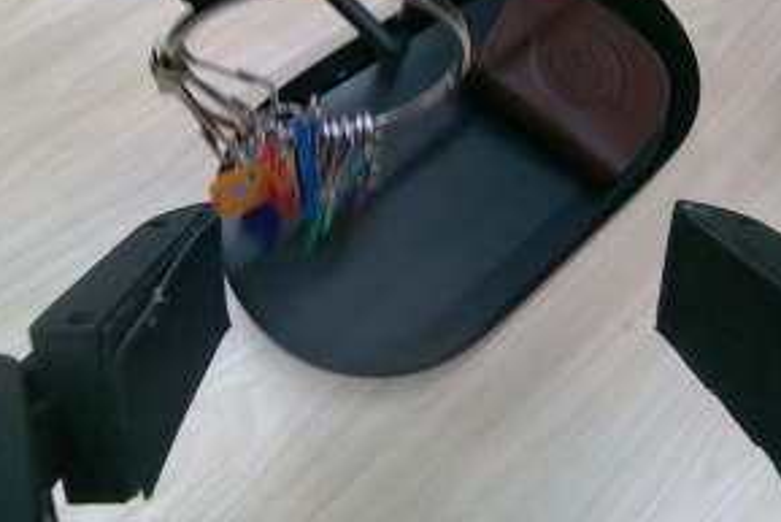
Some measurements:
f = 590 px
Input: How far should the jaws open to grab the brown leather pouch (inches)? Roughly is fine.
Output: ~4 inches
